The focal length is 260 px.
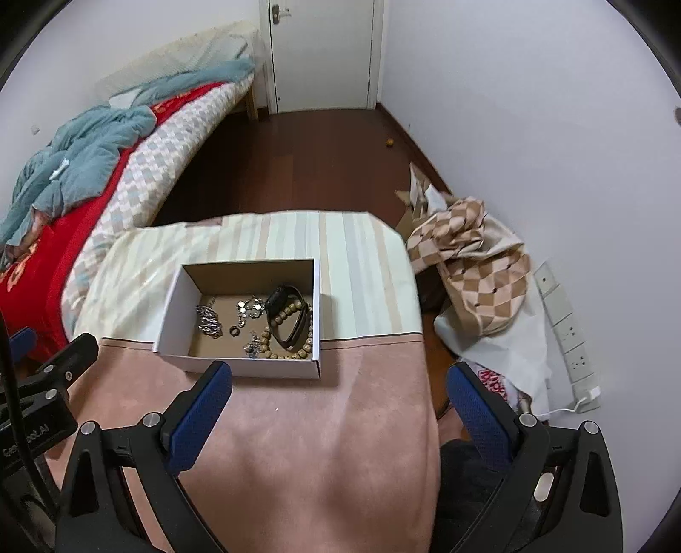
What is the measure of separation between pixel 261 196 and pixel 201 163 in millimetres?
661

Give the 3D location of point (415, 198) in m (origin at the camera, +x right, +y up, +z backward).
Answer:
(0.254, 0.304, -0.815)

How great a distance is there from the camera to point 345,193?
1.189 m

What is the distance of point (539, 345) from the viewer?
1.808 ft

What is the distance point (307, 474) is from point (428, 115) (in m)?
1.542

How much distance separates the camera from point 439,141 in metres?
1.096

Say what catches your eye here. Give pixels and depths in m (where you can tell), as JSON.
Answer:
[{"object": "wooden bead bracelet", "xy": [298, 353]}, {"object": "open white cardboard box", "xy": [238, 365], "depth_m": 0.240}]

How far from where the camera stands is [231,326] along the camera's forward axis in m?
0.316

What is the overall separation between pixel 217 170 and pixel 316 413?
1.515m

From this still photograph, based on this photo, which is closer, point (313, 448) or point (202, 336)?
point (313, 448)

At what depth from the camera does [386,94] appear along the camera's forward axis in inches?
65.62

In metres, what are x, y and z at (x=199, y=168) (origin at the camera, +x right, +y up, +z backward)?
(-0.871, 0.755, -1.347)

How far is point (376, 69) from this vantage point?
1.595 metres

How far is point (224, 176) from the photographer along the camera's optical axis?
127.9 centimetres

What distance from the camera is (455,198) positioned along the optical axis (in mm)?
897

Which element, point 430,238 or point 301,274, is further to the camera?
point 430,238

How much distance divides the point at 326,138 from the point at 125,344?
5.435 feet

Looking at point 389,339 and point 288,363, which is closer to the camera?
point 288,363
